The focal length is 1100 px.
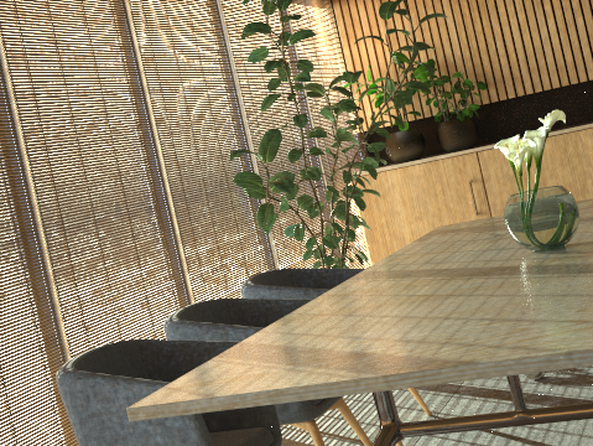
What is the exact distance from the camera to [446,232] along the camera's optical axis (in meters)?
6.25

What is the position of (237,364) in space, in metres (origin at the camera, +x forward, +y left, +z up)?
(3.38, 0.18, -0.43)

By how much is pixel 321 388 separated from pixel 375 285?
1.75 metres

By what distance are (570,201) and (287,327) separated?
4.33 feet

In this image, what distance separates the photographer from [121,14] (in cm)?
665

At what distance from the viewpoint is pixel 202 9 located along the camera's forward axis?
809 cm

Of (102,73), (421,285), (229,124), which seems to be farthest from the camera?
(229,124)

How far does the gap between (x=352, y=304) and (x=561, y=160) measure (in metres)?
5.86

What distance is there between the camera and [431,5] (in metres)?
10.4

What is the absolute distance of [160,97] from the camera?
6.92 metres

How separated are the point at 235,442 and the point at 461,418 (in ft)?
3.35

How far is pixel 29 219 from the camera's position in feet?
17.6

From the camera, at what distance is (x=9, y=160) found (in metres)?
5.28

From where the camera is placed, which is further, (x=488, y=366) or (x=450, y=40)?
(x=450, y=40)

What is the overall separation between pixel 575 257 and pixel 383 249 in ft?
19.9

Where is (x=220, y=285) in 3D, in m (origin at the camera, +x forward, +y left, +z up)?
(7.26, 0.50, -0.41)

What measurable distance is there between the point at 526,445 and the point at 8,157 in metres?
2.79

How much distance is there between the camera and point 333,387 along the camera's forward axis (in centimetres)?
283

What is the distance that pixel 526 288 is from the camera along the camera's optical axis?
369 cm

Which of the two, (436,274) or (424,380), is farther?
(436,274)

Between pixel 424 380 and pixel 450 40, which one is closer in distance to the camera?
pixel 424 380

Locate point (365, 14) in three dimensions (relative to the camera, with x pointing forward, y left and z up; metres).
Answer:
(10.62, -0.67, 2.02)

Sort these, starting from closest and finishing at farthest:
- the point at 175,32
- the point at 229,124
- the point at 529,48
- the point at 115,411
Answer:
the point at 115,411, the point at 175,32, the point at 229,124, the point at 529,48
